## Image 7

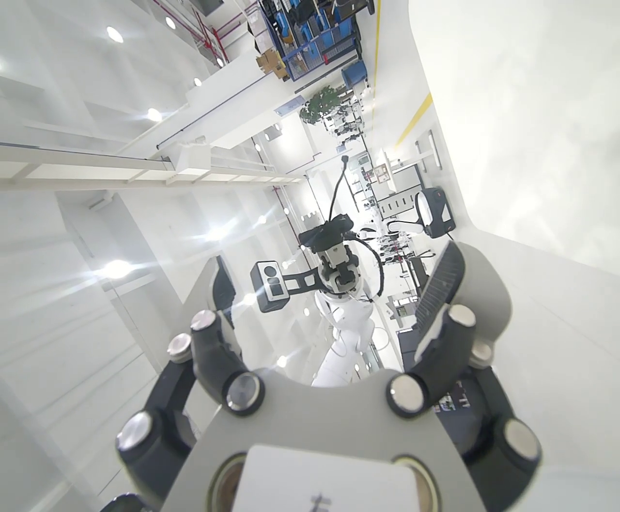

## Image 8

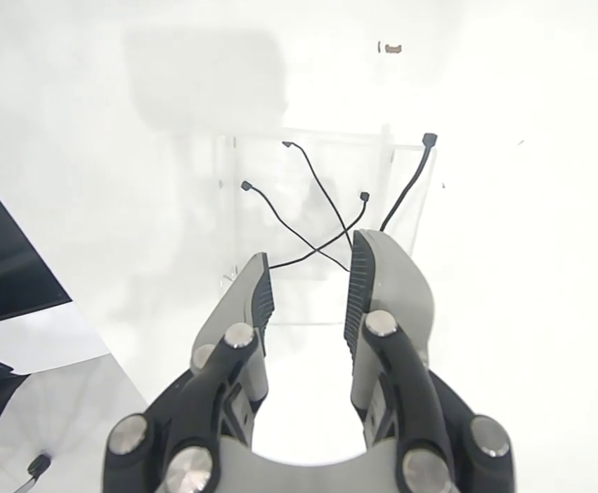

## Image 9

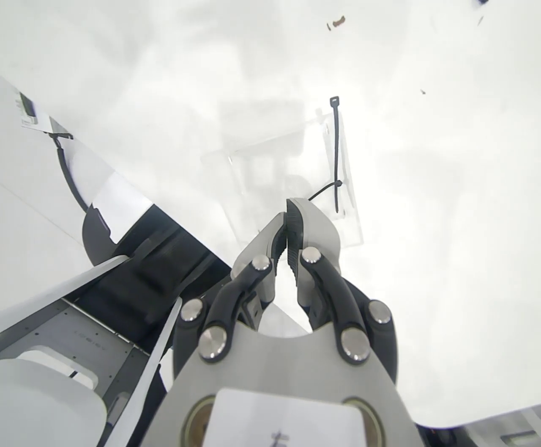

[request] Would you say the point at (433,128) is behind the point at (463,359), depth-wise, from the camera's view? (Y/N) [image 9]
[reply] N
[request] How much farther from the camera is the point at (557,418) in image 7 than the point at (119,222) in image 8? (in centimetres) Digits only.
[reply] 186
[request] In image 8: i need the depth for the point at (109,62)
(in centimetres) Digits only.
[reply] 15
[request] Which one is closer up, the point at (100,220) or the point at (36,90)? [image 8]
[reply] point at (36,90)
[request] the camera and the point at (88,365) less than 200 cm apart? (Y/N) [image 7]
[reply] N
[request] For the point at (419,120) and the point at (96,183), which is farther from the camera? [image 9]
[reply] point at (96,183)
